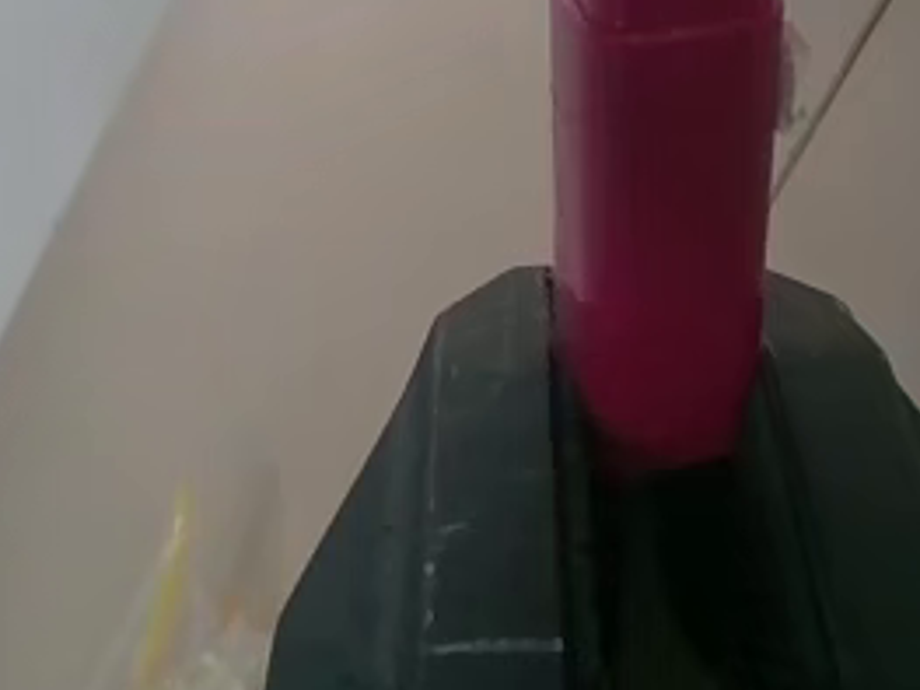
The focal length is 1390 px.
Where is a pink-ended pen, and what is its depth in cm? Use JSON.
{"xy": [669, 99], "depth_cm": 6.6}
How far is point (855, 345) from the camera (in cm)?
7.7
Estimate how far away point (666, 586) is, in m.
0.076
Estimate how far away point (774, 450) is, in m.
0.071
